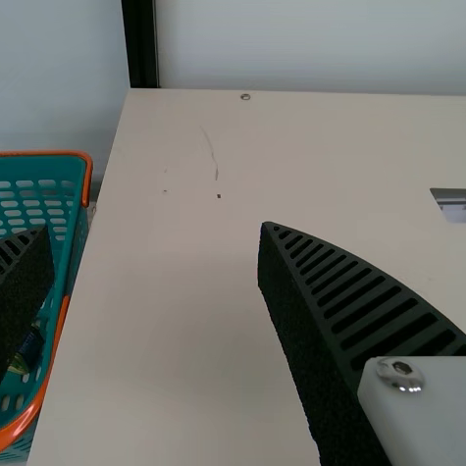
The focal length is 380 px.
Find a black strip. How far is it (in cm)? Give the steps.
Pixel: (147, 68)
Edges: (126, 44), (156, 43)
Size in the image = sqrt((156 - 126)^2 + (44 - 43)^2) = 30 px
Real size: about 4.1 cm
Depth = focal length * real size / size in the image = 380 * 4.1 / 30 = 51.9 cm
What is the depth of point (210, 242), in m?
0.364
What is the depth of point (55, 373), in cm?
28.2
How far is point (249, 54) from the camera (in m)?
0.556
